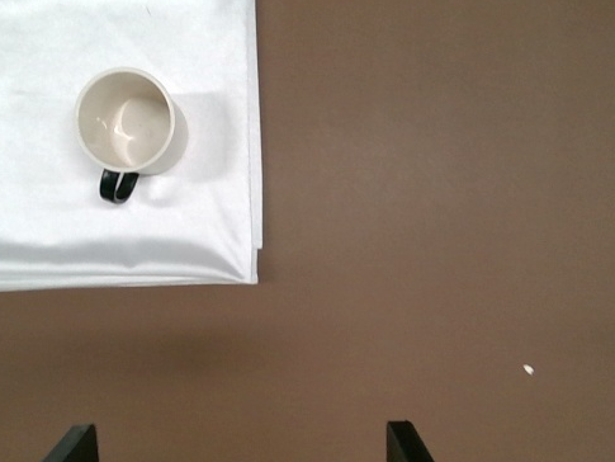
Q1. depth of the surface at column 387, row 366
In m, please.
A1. 0.549 m

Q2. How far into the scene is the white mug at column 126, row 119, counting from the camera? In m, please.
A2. 0.526 m

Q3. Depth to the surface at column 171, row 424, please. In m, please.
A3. 0.540 m

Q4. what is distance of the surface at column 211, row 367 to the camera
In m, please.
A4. 0.541 m

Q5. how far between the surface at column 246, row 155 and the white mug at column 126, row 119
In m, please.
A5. 0.138 m

